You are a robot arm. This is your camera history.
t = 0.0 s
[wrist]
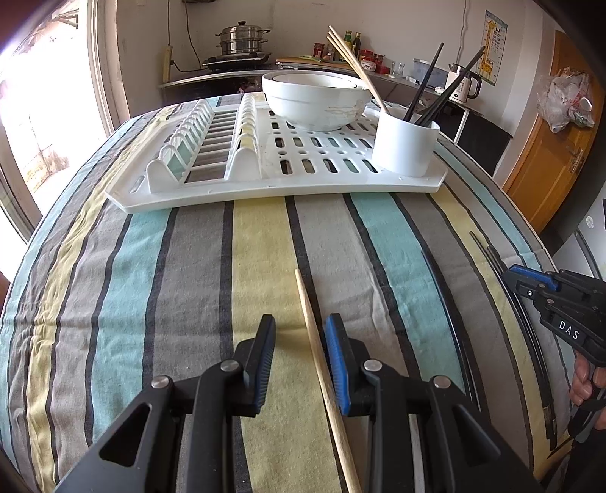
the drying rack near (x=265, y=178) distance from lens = 19.9 cm.
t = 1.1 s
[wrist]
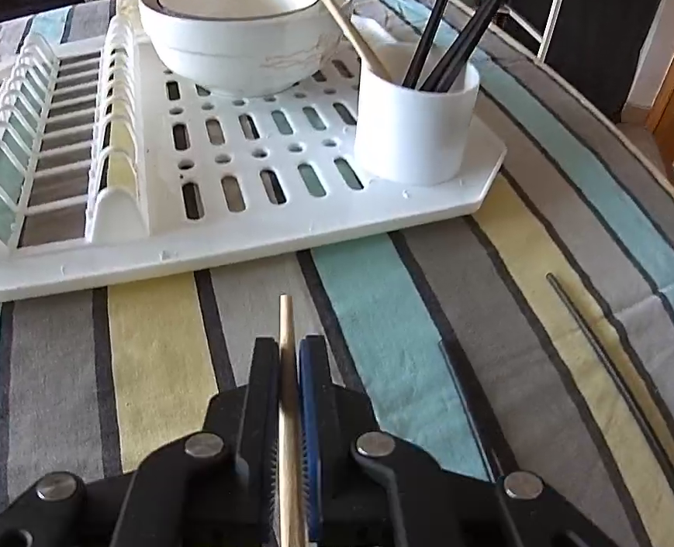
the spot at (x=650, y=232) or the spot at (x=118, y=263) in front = The spot at (x=118, y=263).
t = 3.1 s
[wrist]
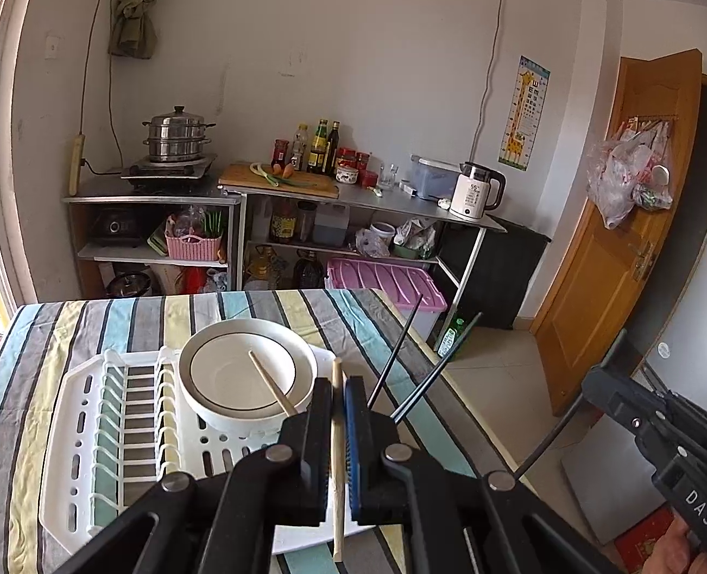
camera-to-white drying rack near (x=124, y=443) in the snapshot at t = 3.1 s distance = 27.8 cm.
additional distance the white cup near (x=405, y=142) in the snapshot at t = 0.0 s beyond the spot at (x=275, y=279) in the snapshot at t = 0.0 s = 4.4 cm.
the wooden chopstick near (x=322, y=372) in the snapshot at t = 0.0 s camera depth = 11.3 cm.
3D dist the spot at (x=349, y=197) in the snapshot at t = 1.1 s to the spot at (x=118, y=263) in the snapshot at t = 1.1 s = 12.7 cm.
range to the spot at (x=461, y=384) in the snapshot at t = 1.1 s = 20.5 cm.
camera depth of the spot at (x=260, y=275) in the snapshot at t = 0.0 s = 14.9 cm.
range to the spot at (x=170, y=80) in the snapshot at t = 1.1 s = 33.3 cm.
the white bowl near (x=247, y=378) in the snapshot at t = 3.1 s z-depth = 35.6 cm.
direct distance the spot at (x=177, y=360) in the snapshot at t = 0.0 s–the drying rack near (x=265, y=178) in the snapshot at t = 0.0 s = 16.2 cm.
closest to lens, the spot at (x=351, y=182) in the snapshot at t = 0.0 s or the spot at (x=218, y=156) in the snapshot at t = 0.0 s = The spot at (x=351, y=182) in the snapshot at t = 0.0 s.
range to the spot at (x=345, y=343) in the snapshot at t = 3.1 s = 53.4 cm.
